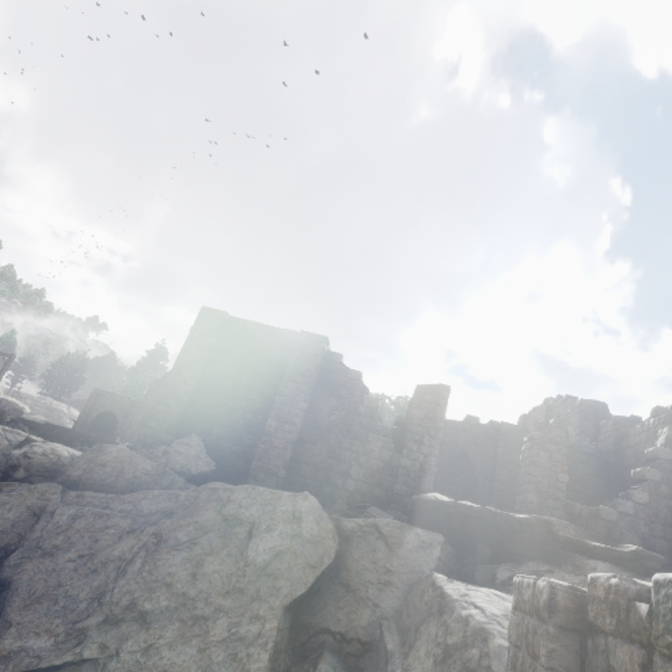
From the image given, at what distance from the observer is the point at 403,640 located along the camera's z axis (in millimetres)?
9042

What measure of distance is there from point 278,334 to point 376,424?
5756mm

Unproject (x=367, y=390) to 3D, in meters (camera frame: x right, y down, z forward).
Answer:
(1.30, 2.29, 17.87)

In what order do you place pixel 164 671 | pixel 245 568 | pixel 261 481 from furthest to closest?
1. pixel 261 481
2. pixel 245 568
3. pixel 164 671

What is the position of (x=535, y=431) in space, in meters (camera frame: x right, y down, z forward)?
(7.66, 3.69, 16.56)

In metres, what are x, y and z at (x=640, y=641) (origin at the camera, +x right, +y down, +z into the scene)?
(2.09, 2.10, 2.97)

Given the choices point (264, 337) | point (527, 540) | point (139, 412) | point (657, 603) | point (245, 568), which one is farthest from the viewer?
point (139, 412)

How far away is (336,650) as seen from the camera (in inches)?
371

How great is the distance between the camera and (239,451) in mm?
17043

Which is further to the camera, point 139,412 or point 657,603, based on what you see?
point 139,412

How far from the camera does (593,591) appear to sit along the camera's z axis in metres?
3.65

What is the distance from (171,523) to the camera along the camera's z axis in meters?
11.7

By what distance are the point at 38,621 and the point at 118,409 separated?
93.0 feet

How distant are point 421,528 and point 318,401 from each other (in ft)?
22.0

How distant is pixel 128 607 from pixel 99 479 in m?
5.42

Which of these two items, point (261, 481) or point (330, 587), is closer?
point (330, 587)

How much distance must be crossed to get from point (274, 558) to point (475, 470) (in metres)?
13.5

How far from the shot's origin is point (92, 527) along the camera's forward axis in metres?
11.9

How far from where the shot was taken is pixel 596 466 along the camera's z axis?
20.9 meters

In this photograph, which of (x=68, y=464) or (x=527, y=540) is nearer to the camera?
(x=527, y=540)

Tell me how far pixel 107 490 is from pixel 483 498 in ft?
52.3

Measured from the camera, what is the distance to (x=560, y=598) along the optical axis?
12.9 feet

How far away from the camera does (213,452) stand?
17.1 m
